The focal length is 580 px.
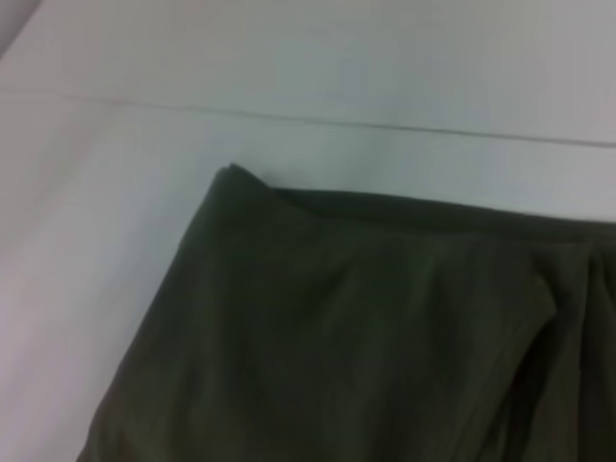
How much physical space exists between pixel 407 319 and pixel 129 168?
29.4 centimetres

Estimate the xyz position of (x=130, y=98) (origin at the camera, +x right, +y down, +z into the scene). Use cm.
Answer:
(-17.3, -12.6, 55.3)

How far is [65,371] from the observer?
41.3 centimetres

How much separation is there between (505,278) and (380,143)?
134 millimetres

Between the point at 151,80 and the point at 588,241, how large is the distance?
41.5 cm

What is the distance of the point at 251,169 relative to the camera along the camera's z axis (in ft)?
1.414

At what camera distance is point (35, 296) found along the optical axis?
1.538 feet

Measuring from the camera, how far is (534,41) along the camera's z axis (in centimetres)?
38.1

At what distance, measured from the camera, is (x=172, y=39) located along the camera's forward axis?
57.2 centimetres

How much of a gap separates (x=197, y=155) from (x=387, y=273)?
20.7 cm

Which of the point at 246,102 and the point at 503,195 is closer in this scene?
the point at 503,195

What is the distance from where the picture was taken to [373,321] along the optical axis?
0.322 meters

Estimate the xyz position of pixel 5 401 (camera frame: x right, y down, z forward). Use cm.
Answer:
(-22.3, 12.2, 42.5)

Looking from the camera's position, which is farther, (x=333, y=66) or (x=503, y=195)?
(x=333, y=66)

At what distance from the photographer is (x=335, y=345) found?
1.065 feet

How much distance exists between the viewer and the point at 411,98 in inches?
15.76

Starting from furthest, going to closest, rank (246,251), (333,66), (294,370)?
1. (333,66)
2. (246,251)
3. (294,370)

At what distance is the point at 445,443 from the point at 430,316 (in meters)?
0.064

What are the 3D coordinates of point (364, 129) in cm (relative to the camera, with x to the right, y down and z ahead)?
(3.5, -7.2, 40.4)

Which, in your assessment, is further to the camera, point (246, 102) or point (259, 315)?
point (246, 102)

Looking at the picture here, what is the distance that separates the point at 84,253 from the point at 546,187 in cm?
34.5

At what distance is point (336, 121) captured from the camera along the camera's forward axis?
420mm

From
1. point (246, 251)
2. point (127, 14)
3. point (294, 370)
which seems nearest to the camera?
point (294, 370)
